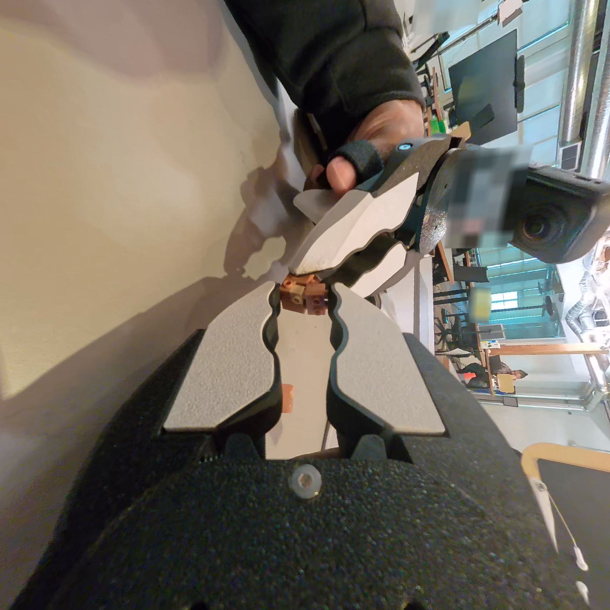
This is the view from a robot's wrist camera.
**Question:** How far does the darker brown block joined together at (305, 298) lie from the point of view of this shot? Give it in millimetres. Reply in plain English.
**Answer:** The camera sees the darker brown block joined together at (305, 298) at a depth of 131mm.

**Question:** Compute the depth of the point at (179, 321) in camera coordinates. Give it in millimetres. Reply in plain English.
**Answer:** The camera's distance to the point at (179, 321) comes out to 138mm.

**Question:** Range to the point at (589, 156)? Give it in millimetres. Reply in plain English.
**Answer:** The point at (589, 156) lies at roughly 4336mm from the camera.

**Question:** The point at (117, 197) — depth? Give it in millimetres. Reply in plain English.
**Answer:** The point at (117, 197) is at a depth of 122mm.

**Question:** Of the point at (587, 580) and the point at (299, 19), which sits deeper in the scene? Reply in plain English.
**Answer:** Measured from the camera, the farther of the point at (587, 580) and the point at (299, 19) is the point at (587, 580).

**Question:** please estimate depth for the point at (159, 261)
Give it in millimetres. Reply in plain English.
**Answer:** Seen from the camera, the point at (159, 261) lies at a depth of 134mm.

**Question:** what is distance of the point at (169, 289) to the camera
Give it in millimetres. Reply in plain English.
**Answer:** The z-distance from the camera to the point at (169, 289) is 136mm.

